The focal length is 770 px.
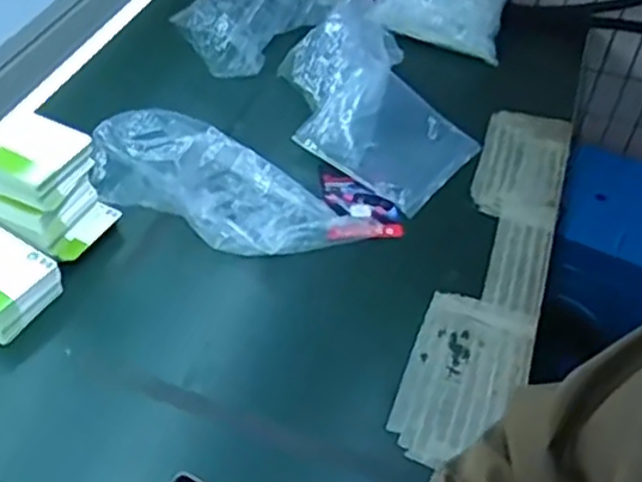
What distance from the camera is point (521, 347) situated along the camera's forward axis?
907 millimetres

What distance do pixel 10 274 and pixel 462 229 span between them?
22.91 inches

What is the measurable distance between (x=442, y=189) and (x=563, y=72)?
43.8 centimetres

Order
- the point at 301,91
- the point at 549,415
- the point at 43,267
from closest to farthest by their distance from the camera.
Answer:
the point at 549,415
the point at 43,267
the point at 301,91

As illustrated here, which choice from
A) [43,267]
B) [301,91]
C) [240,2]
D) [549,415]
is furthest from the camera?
[240,2]

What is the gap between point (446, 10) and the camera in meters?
1.278

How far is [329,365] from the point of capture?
3.095 feet

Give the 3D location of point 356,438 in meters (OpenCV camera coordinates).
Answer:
(0.036, 0.207, 0.843)

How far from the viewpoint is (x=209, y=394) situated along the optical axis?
88.1 centimetres

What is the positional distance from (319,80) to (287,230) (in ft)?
0.963

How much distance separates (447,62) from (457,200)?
0.349m

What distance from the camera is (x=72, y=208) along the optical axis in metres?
0.960

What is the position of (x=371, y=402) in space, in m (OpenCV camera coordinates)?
(0.055, 0.179, 0.892)

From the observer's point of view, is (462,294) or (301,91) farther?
(301,91)

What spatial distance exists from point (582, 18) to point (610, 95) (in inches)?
6.28

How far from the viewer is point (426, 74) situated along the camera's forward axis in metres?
1.357

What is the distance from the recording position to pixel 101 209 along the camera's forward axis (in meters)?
0.995

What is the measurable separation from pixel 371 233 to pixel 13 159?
464 millimetres

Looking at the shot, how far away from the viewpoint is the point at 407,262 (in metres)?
1.000

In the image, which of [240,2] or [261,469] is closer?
[261,469]

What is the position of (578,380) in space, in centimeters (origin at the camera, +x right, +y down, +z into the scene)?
(13.2, 7.2, 41.9)

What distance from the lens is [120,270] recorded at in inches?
39.51

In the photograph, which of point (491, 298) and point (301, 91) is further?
point (301, 91)
